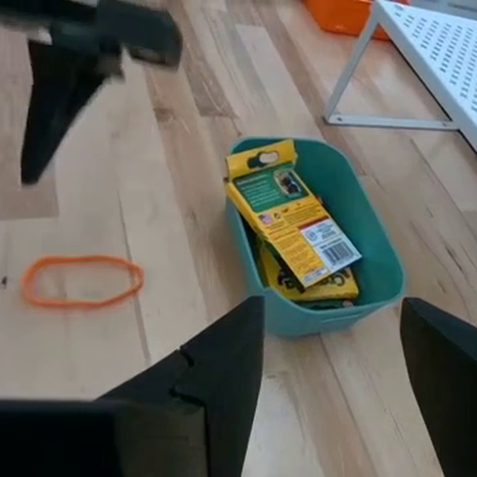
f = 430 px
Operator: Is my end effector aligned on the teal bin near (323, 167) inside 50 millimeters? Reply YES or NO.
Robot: YES
